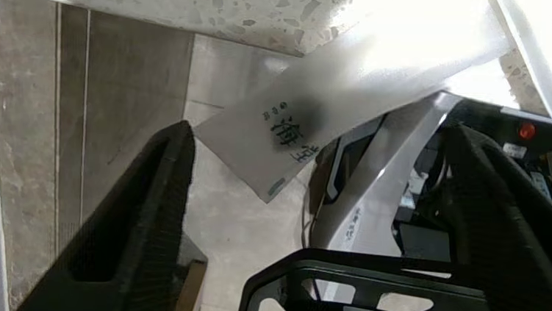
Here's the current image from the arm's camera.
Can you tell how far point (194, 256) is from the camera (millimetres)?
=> 1258
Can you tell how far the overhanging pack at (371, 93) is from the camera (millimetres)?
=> 157
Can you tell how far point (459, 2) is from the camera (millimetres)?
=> 149
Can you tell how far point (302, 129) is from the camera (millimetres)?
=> 158
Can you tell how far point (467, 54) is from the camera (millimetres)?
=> 155
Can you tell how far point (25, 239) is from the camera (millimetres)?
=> 527
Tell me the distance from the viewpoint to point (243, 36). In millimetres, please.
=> 159
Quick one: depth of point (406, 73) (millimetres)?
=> 158
